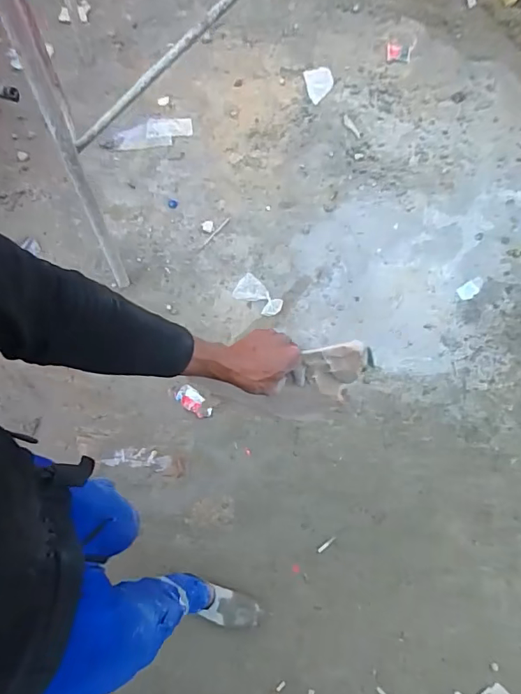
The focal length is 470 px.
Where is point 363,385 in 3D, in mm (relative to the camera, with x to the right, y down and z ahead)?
(362, 156, 1691)

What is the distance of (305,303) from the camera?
1889 millimetres

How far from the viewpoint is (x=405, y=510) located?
145.8cm

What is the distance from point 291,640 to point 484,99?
2.47 meters

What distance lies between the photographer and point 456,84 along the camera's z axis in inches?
96.59

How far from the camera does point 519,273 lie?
197.2 centimetres

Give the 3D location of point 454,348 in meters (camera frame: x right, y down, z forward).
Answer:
(0.712, 0.028, 1.795)

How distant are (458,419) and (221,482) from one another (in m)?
0.85

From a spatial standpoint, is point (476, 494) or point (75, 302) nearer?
point (75, 302)

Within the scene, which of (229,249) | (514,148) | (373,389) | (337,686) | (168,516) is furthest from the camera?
(514,148)

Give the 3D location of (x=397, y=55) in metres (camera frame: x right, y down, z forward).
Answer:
(0.639, -1.347, 2.542)

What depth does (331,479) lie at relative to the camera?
1505 millimetres

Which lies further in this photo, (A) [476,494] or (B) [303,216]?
(B) [303,216]

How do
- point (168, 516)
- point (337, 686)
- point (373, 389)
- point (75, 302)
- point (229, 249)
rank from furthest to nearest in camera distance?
1. point (229, 249)
2. point (373, 389)
3. point (168, 516)
4. point (337, 686)
5. point (75, 302)

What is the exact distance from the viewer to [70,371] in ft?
5.60

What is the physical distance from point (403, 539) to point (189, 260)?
130.7 centimetres

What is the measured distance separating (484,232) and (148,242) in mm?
1362

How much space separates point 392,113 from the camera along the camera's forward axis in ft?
7.71

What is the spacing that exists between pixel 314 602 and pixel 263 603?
15.7 cm

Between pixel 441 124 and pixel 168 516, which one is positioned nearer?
pixel 168 516

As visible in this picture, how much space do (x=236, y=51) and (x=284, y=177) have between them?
0.86m

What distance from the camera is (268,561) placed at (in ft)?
4.49

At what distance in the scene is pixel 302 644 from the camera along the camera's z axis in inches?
49.52
